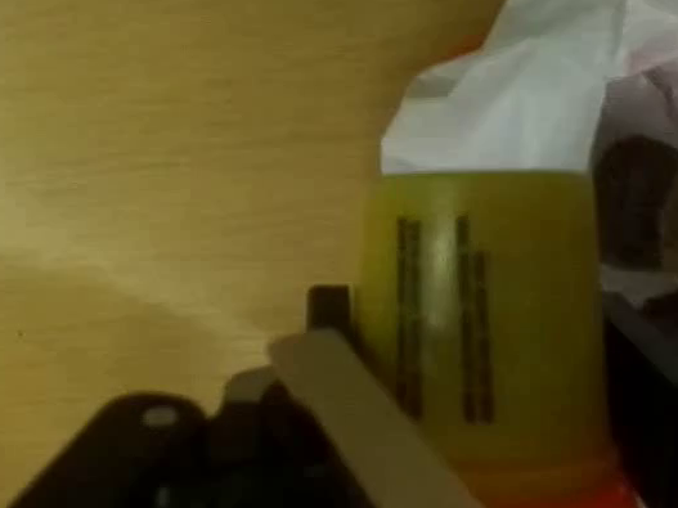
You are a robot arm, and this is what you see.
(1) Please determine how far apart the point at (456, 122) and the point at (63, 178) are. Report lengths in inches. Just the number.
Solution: 5.7
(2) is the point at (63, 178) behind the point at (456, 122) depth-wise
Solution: Yes
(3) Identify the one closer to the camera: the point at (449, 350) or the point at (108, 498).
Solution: point at (108, 498)
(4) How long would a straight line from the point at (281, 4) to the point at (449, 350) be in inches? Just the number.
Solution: 6.2
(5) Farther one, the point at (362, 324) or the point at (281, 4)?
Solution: point at (281, 4)
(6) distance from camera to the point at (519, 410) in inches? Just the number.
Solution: 5.1
